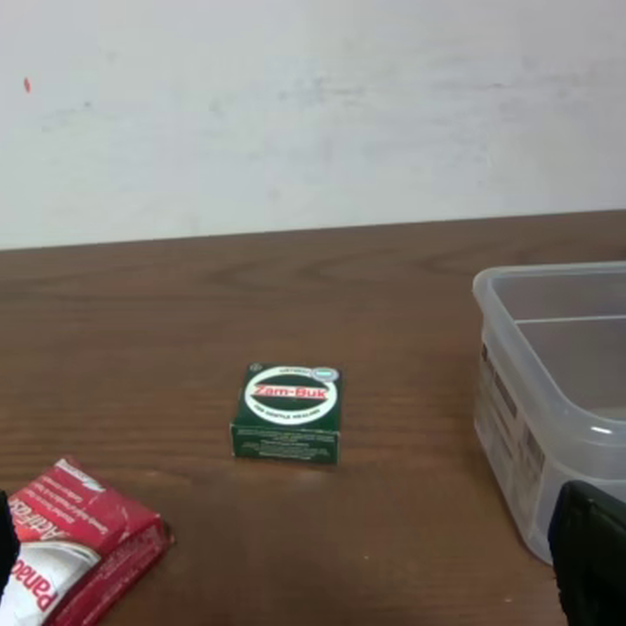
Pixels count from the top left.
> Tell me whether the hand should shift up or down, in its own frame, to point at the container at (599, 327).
down
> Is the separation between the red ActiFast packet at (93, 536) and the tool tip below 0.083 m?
no
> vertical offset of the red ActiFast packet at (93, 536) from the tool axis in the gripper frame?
down 0.125 m
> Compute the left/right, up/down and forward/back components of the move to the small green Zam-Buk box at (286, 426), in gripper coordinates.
right 0.010 m / down 0.126 m / forward 0.189 m
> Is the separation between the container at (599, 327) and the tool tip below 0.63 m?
yes
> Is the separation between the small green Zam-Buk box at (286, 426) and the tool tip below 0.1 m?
no
